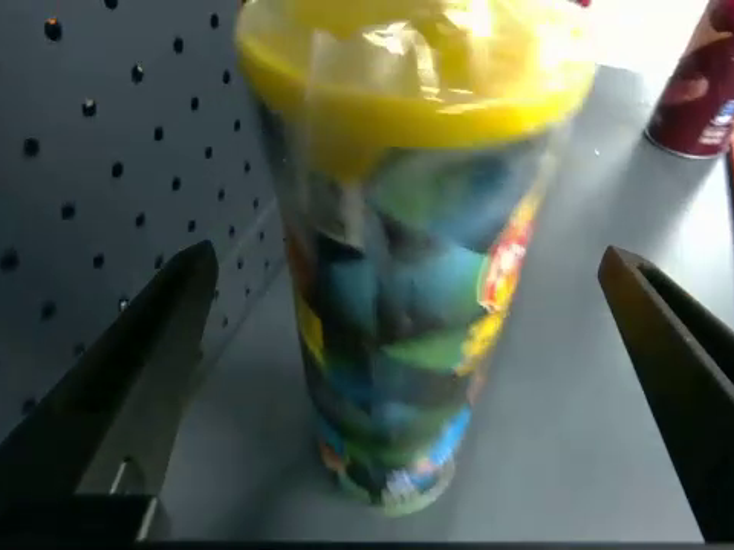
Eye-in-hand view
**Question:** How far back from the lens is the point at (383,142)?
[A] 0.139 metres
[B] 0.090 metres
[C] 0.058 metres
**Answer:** [B]

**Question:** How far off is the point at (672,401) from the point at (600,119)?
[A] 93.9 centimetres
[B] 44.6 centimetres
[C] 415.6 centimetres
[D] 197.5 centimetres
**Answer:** [B]

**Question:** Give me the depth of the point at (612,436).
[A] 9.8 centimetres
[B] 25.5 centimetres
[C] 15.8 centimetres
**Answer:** [B]

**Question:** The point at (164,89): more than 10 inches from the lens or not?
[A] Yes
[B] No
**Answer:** [B]

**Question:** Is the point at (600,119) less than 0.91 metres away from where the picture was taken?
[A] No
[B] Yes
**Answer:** [B]

